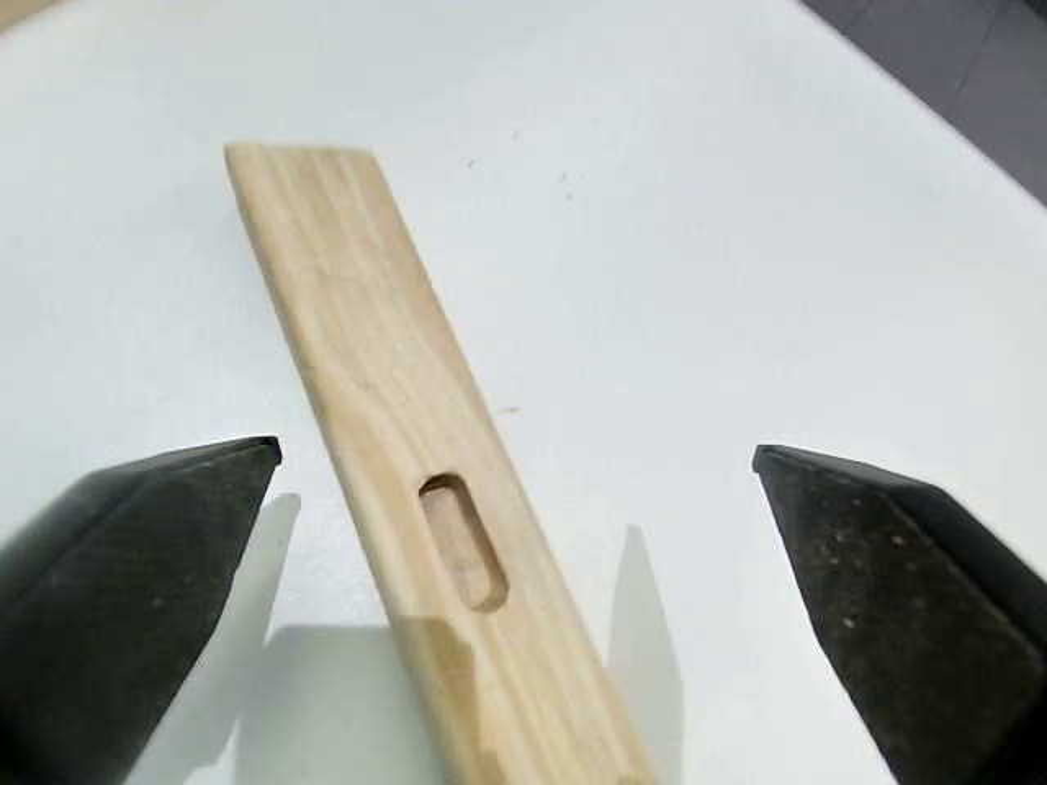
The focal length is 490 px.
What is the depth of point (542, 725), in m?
0.09
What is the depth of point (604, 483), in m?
0.14
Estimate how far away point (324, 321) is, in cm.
12.1
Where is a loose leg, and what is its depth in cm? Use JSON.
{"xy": [408, 442], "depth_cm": 11.5}
